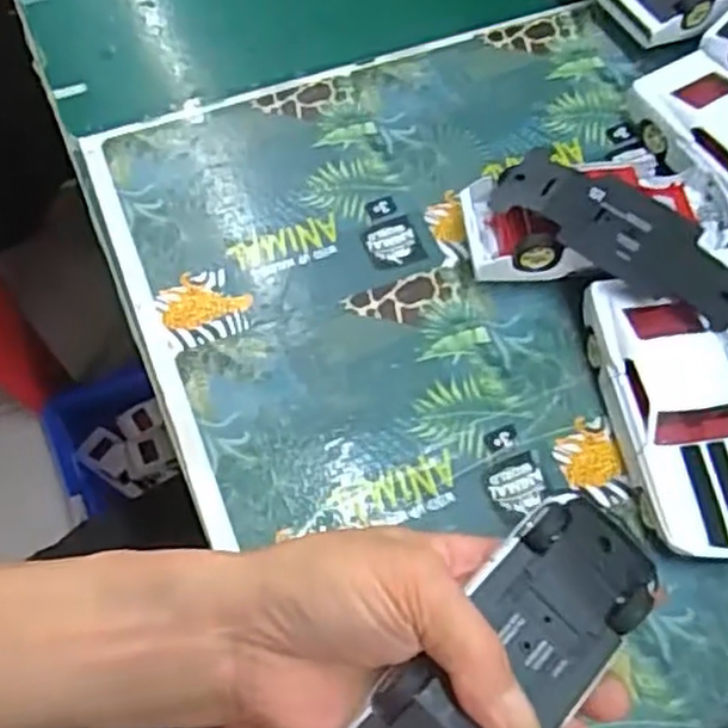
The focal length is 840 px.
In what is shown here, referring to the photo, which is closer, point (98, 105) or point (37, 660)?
point (37, 660)

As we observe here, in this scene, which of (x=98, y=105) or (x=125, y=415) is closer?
(x=98, y=105)

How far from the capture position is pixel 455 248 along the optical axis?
1.409 feet

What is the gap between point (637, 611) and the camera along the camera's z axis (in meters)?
0.30

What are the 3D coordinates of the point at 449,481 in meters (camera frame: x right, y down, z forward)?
(0.038, 0.052, 0.376)

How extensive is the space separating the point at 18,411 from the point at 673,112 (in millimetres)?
981

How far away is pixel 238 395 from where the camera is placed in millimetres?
387

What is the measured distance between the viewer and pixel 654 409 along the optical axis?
1.176ft

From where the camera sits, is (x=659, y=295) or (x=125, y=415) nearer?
(x=659, y=295)

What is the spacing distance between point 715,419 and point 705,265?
72 millimetres

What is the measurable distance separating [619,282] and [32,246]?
2.884 feet

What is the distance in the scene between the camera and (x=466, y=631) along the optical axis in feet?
0.89

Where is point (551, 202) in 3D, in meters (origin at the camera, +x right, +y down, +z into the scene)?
(0.088, -0.076, 0.395)

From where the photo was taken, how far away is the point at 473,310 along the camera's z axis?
415 mm

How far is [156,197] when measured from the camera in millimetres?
434

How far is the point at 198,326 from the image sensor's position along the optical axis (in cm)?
40.3

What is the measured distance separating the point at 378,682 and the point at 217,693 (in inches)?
2.14

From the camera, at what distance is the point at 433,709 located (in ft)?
0.92

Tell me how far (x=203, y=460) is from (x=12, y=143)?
0.63m

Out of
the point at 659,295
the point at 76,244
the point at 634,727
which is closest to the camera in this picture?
the point at 634,727

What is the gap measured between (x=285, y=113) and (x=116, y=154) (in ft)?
0.31

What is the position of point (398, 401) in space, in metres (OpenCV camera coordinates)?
(0.016, 0.017, 0.390)

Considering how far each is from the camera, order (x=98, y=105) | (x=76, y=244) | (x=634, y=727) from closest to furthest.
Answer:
(x=634, y=727) → (x=98, y=105) → (x=76, y=244)
